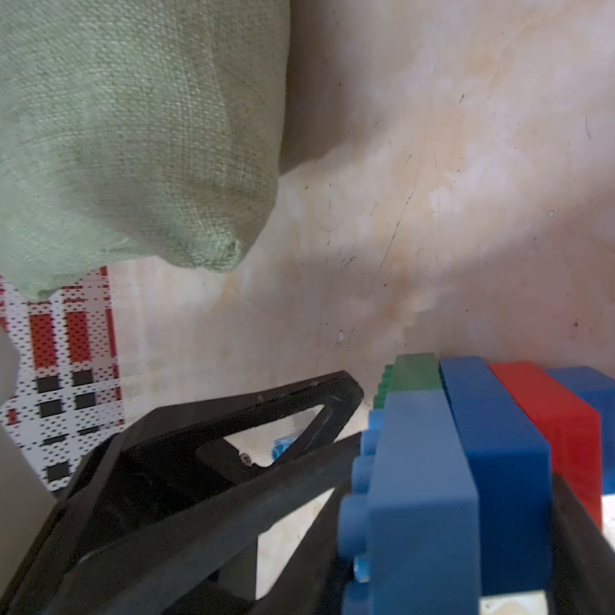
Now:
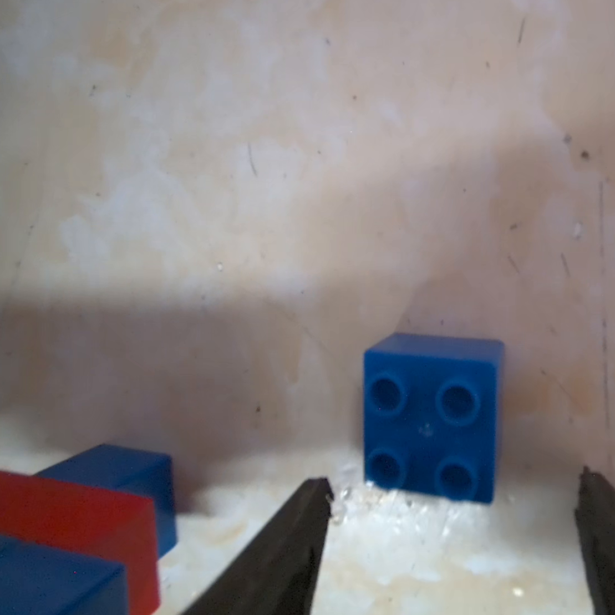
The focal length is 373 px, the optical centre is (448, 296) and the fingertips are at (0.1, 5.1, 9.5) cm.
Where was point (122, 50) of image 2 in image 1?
[487, 66]
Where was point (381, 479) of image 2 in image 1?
out of view
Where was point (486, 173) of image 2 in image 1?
out of view
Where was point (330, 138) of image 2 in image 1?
out of view
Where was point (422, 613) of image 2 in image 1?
out of view
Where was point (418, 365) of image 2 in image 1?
out of view
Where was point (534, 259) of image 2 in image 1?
out of view
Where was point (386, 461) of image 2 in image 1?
out of view
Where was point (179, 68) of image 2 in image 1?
[531, 70]
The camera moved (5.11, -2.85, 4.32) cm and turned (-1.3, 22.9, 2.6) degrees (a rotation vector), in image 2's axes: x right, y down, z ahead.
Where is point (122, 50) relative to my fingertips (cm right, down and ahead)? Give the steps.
Match in image 1: (487, 66)
Lens distortion: small
With the camera's turn undone = (487, 66) rotated by (1.3, -22.9, -2.6) degrees = (322, 45)
Parallax in x = 322 - 122 = 200 px
Pixels from centre = 322 - 448 = -126 px
Depth = (focal length · move right - pixels from centre · move ahead) / parallax = (373 · 5.11 - (-126) · 4.32) / 200 = (1906.03 - (-544.32)) / 200 = 2450.35 / 200 = 12.3 cm
Right of the camera ≈ -10.8 cm
Down from the camera ≈ -7.6 cm
From the fingertips = (right, down, depth) - fingertips = (-10.8, -7.6, 12.3) - (0.1, 5.1, 9.5) = (-10.9, -12.7, 2.8) cm
Between the fingers? no
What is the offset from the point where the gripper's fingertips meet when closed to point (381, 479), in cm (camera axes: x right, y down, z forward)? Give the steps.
Match in image 1: out of view, so can't triangulate
Depth ≈ 9.0 cm
Right of the camera ≈ -1.6 cm
Down from the camera ≈ 4.1 cm
From the fingertips = (right, down, depth) - fingertips = (-1.6, 4.1, 9.0) - (0.1, 5.1, 9.5) = (-1.7, -1.0, -0.5) cm
Between the fingers? maybe
